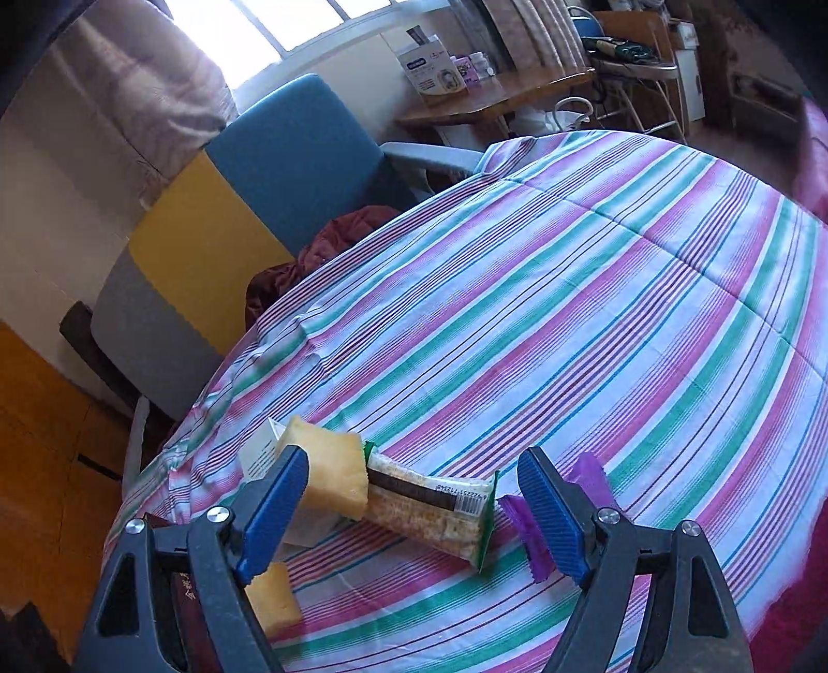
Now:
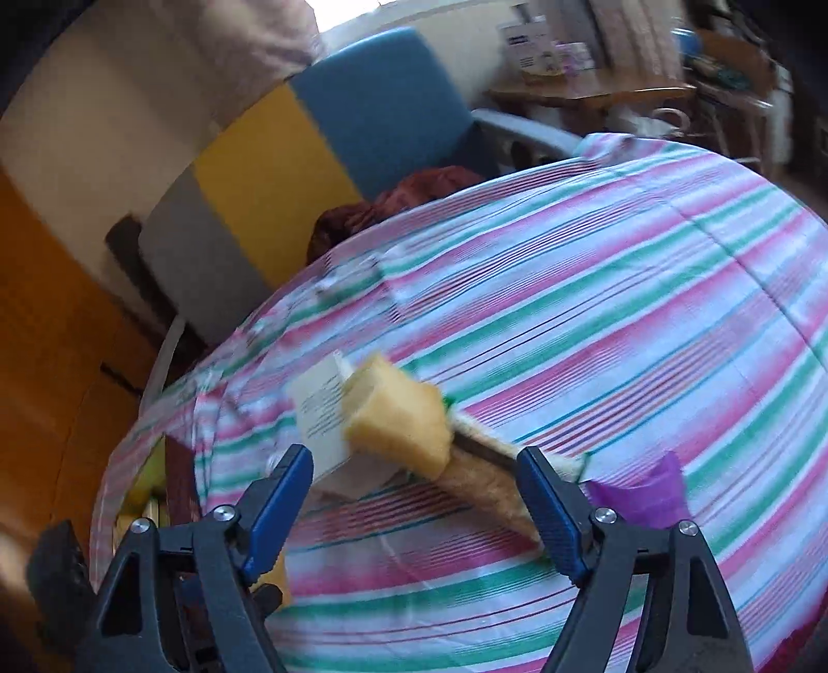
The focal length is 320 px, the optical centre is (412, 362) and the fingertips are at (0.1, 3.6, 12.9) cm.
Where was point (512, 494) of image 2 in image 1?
[434, 520]
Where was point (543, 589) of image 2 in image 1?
[486, 601]
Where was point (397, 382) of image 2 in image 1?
[315, 438]
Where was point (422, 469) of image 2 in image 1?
[348, 513]
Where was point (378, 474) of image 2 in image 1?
[312, 525]
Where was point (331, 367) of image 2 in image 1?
[267, 432]
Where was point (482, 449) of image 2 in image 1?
[400, 484]
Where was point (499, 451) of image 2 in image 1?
[416, 483]
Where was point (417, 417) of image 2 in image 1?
[335, 467]
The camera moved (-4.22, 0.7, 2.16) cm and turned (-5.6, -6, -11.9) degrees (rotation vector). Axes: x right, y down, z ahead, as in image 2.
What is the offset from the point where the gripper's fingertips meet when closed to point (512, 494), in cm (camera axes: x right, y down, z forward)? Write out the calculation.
In image 1: (434, 520)
Lens distortion: too large to triangulate
Depth by eye: about 16.1 cm
Right of the camera: about 5.6 cm
Down from the camera: about 7.4 cm
Offset = (right, down, depth) - fingertips = (5.6, 7.4, 16.1) - (0.1, 3.6, 12.9) = (5.5, 3.8, 3.2) cm
Would the fingertips close on that exact spot? no
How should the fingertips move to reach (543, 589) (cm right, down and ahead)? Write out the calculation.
In image 1: (486, 601)
Lens distortion: too large to triangulate
Depth by eye: about 13.6 cm
Right of the camera: about 7.4 cm
Down from the camera: about 12.9 cm
Offset = (right, down, depth) - fingertips = (7.4, 12.9, 13.6) - (0.1, 3.6, 12.9) = (7.3, 9.3, 0.7) cm
Would the fingertips close on that exact spot? no
